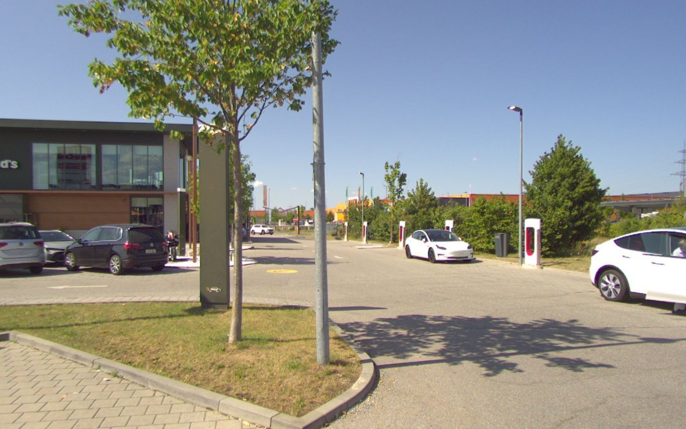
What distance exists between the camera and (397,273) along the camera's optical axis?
15220 mm

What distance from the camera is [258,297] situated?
31.3 ft

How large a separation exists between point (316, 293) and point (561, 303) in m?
5.08

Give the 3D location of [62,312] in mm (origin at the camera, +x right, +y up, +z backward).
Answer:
(-4660, -1570, -7265)

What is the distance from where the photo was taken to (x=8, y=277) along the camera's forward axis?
43.8ft

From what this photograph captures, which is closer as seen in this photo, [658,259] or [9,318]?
[9,318]

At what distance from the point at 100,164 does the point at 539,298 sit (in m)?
35.9

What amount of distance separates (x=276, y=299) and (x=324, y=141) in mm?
5237

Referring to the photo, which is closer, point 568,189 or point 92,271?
point 92,271

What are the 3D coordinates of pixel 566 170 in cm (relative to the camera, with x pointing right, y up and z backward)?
(1102, 208, -2402)

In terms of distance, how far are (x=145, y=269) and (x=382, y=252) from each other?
14549mm

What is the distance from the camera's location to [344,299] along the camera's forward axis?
30.9 feet

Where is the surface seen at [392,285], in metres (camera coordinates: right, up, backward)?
(1.24, -1.76, -11.87)

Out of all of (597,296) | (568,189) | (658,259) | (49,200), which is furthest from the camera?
(49,200)

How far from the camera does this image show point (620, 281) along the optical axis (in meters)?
10.8

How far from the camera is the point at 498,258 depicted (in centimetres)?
2096

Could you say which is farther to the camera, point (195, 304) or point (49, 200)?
point (49, 200)

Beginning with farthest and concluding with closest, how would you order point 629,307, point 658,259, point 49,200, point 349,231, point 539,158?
point 349,231, point 49,200, point 539,158, point 629,307, point 658,259

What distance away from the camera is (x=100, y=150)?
1442 inches

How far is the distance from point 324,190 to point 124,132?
120ft

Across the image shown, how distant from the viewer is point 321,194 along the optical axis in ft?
15.5

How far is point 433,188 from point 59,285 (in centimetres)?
3857

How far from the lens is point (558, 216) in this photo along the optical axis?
20.8 meters
